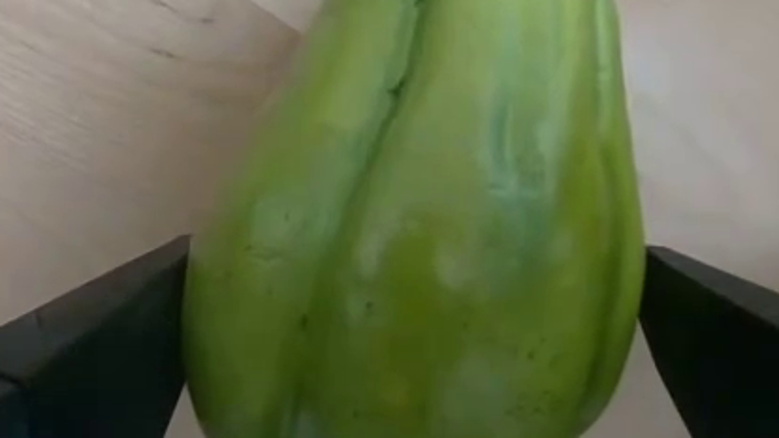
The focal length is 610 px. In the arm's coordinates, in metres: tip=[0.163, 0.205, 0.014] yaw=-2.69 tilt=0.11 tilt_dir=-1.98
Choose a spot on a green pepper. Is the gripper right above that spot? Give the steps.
Green pepper: at (414, 175)
Where the gripper would land: (435, 262)
Gap right in the picture ≈ -0.007 m
Gap up in the picture ≈ 0.024 m
Picture right, in the arm's axes = (cos(yaw), sin(yaw)) = (cos(-2.69), sin(-2.69)) = (-0.900, -0.436)
Picture up, in the arm's axes = (-sin(yaw), cos(yaw)) = (0.436, -0.900)
Move = gap right * picture right + gap up * picture up = -0.007 * (-0.900, -0.436) + 0.024 * (0.436, -0.900) = (0.017, -0.019) m
Goal = tip + move = (0.163, 0.205) + (0.017, -0.019) = (0.180, 0.186) m
Distance to move = sqrt(0.017^2 + (-0.019)^2) = 0.025 m
Lined up (within 0.02 m)? 0.025 >= 0.02, so no
